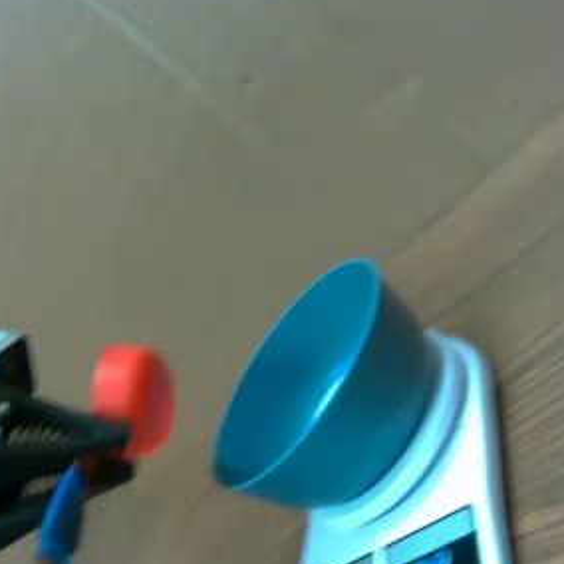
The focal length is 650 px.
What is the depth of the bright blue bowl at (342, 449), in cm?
36.1
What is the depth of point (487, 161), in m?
0.596
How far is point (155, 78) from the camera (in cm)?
61.6
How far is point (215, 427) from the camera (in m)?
0.838
